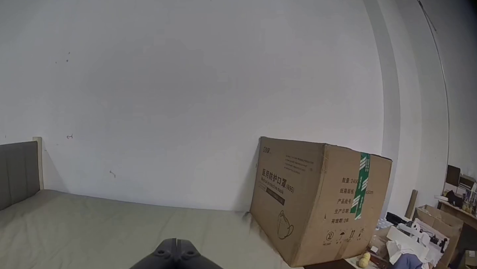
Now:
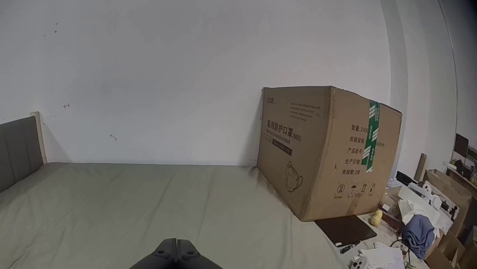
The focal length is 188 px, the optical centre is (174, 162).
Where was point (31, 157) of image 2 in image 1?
[29, 181]
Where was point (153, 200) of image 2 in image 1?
[149, 242]
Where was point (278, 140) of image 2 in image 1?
[272, 189]
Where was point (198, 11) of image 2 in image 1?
[205, 59]
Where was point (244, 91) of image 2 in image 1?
[242, 139]
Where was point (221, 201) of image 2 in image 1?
[215, 247]
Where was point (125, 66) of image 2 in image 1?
[131, 106]
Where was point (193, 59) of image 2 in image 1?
[196, 106]
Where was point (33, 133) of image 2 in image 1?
[33, 157]
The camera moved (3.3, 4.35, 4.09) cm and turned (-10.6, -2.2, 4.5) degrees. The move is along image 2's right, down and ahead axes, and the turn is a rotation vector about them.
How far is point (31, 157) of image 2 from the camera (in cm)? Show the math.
Same point in image 1: (29, 181)
Lens distortion: too large to triangulate
Estimated depth ≈ 104.4 cm
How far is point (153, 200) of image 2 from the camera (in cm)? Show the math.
Same point in image 1: (149, 242)
Lens distortion: small
Corrected for the turn = (149, 242) rotated by (10.6, 2.2, -4.5) degrees = (162, 205)
Shift in x = 162 - 153 = 9 px, too small to triangulate
Estimated depth ≈ 75.9 cm
